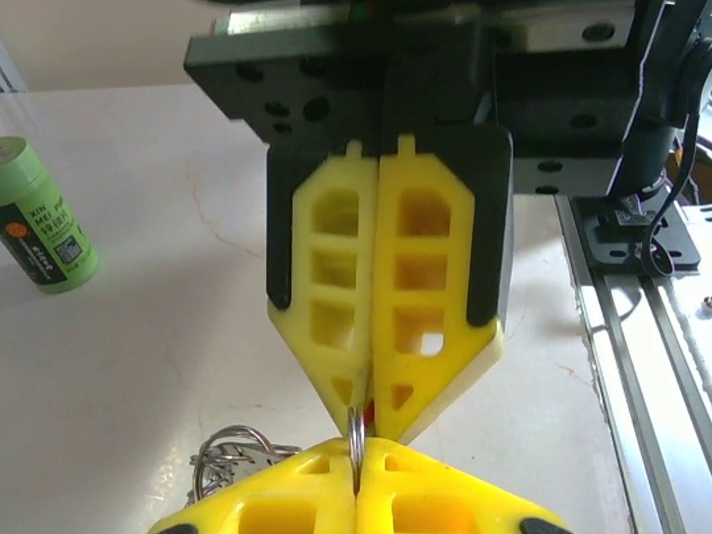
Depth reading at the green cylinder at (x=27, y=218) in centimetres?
Estimated at 34.2 centimeters.
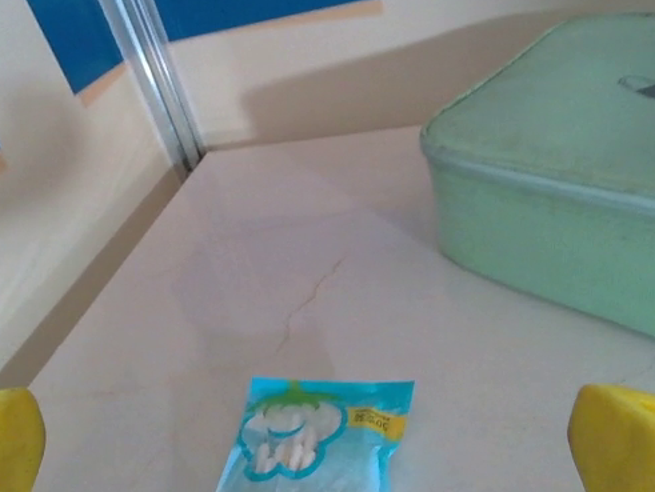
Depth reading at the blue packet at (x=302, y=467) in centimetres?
Estimated at 24.9 centimeters.
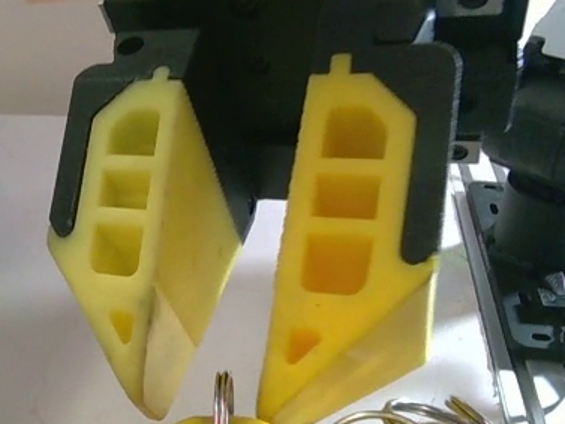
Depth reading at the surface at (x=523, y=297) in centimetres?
Estimated at 40.7 centimeters.
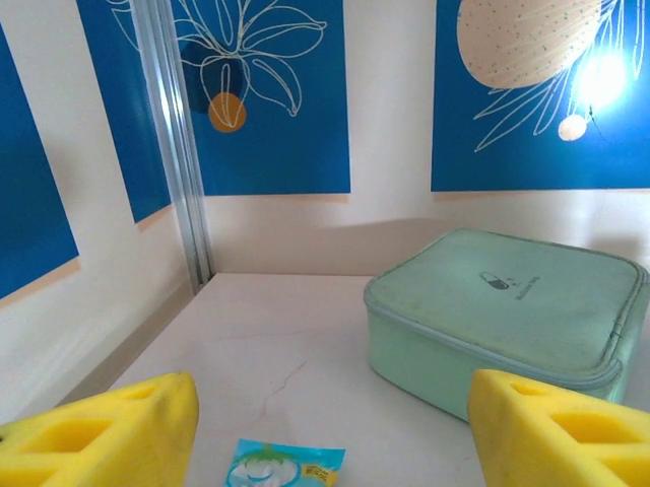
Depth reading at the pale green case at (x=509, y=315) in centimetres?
Estimated at 36.2 centimeters.
